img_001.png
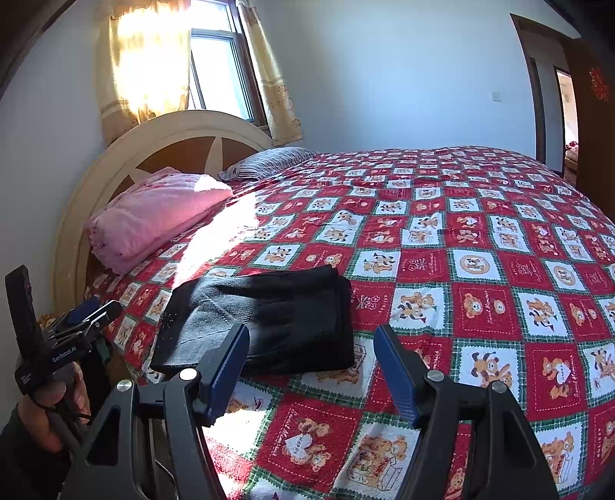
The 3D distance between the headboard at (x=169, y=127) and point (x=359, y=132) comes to 1.77 m.
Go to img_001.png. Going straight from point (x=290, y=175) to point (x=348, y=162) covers 0.31 m.
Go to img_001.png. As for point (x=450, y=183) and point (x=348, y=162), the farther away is point (x=348, y=162).
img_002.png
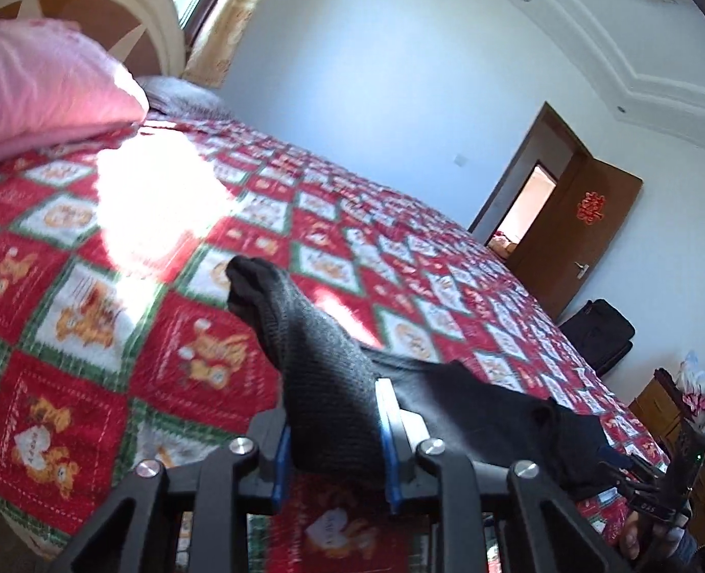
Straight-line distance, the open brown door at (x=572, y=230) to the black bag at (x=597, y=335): 1.08 m.
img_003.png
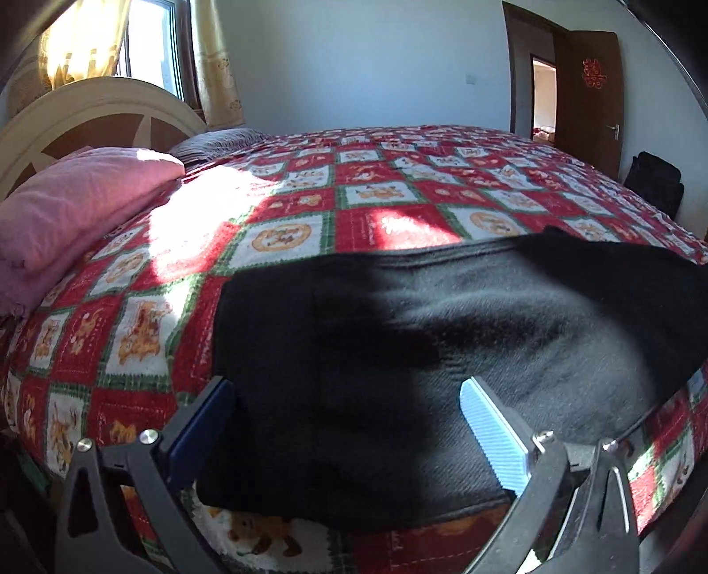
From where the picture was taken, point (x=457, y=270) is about 0.15 m away.
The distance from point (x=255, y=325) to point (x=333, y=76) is 2.38 m.
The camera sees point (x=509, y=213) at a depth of 0.26 m.
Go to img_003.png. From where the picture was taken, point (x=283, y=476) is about 0.08 m away.
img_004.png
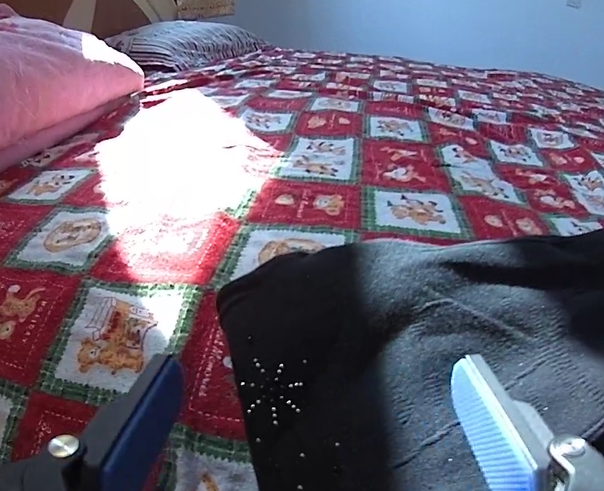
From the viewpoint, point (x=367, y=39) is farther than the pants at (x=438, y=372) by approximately 1.98 m.
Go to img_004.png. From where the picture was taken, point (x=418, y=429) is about 0.17 m away.
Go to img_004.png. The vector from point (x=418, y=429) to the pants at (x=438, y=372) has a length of 0.03 m.
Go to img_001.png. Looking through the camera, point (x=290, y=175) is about 1.07 m away.
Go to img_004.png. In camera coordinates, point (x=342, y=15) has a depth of 2.11 m.
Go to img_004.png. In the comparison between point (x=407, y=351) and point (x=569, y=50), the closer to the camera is point (x=407, y=351).
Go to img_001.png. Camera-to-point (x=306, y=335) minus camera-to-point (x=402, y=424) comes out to 0.07 m.
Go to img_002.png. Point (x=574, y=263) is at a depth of 2.35 m.
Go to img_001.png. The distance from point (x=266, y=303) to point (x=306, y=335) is 0.08 m.
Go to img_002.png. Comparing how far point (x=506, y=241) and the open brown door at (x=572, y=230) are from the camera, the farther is point (x=506, y=241).
